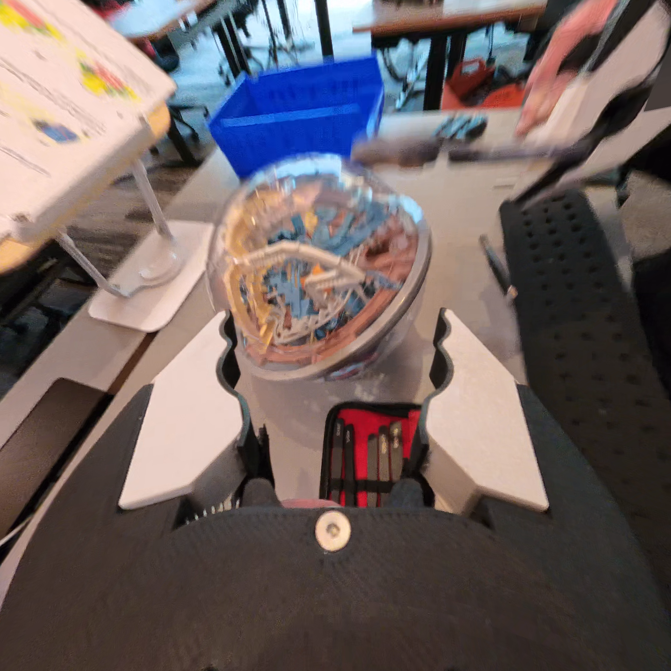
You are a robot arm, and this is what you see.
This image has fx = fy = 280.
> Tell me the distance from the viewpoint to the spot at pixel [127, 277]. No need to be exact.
19 in from the camera.
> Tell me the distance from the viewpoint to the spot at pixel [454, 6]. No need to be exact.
46 in from the camera.
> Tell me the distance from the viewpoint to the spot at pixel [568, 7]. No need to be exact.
55 in from the camera.
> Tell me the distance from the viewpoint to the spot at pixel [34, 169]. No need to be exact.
12 in from the camera.
